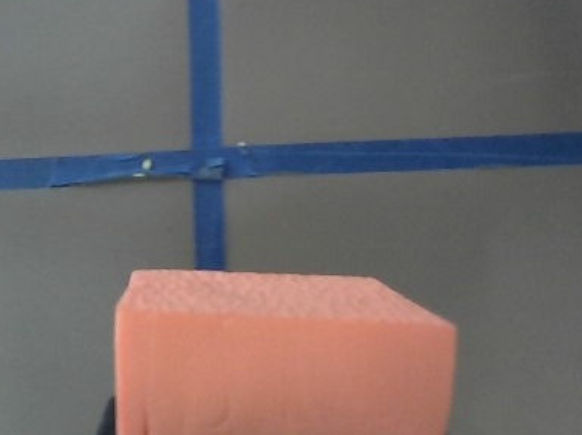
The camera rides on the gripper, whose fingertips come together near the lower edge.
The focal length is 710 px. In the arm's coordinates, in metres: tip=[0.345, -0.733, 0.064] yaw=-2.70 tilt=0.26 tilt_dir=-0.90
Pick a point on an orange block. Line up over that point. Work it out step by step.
Orange block: at (285, 399)
Where the gripper would land: (260, 429)
Gap right in the image ≈ 0.004 m
Gap up in the image ≈ 0.015 m
Image right, in the arm's axes = (cos(yaw), sin(yaw)) = (cos(-2.70), sin(-2.70)) = (-0.904, -0.427)
Image up, in the arm's axes = (-sin(yaw), cos(yaw)) = (0.427, -0.904)
Move = gap right × image right + gap up × image up = 0.004 × (-0.904, -0.427) + 0.015 × (0.427, -0.904) = (0.003, -0.015) m
New position = tip + move = (0.345, -0.733) + (0.003, -0.015) = (0.348, -0.748) m
Length of the move = √(0.003² + (-0.015)²) = 0.015 m
Lined up already (within 0.02 m)? 0.015 < 0.02, so yes
